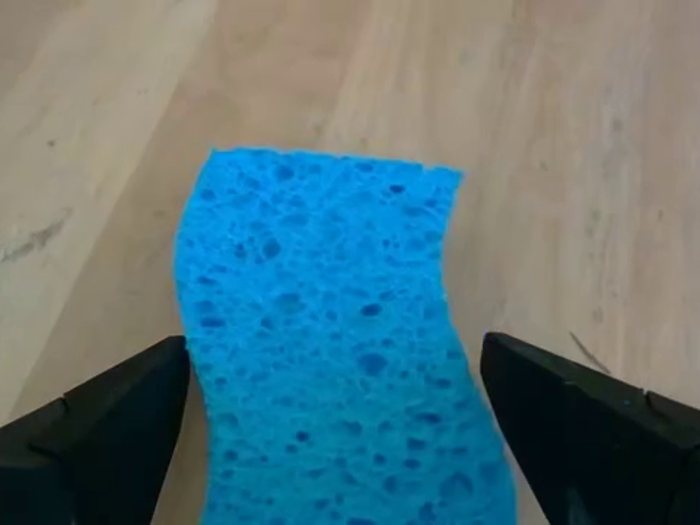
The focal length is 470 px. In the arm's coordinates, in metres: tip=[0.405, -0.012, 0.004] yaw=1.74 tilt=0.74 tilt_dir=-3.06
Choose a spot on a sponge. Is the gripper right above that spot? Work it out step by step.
Sponge: at (321, 293)
Where the gripper would land: (331, 350)
Error right in the picture ≈ -0.003 m
Error up in the picture ≈ 0.011 m
Picture right, in the arm's axes = (cos(yaw), sin(yaw)) = (cos(1.74), sin(1.74)) = (-0.168, 0.986)
Picture up, in the arm's axes = (-sin(yaw), cos(yaw)) = (-0.986, -0.168)
Move = error right · picture right + error up · picture up = -0.003 · (-0.168, 0.986) + 0.011 · (-0.986, -0.168) = (-0.010, -0.005) m
Goal = tip + move = (0.405, -0.012) + (-0.010, -0.005) = (0.395, -0.017) m
Length of the move = √((-0.010)² + (-0.005)²) = 0.011 m
Lined up (within 0.02 m)? 0.011 < 0.02, so yes
